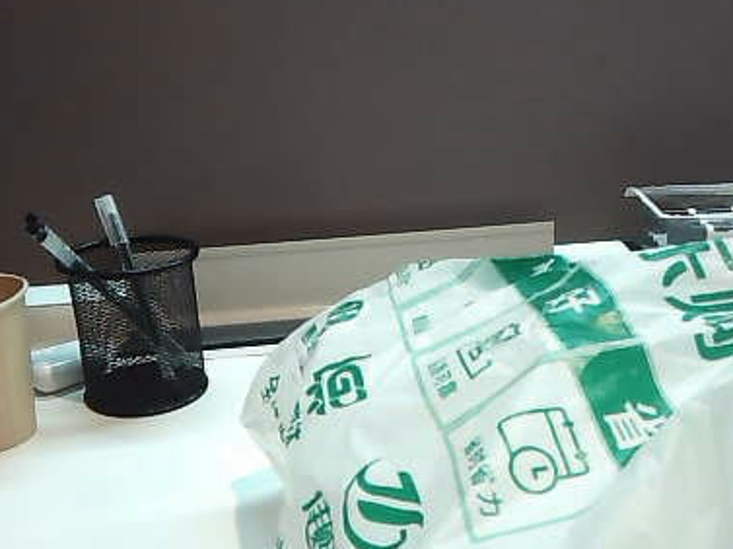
1. Say how far pixel (288, 351) is from the bag at (617, 512).
8 inches
2. Say how far pixel (500, 487) is from pixel (310, 475).
3 inches
3. Say how far pixel (51, 291) is from pixel (500, 427).
24 inches
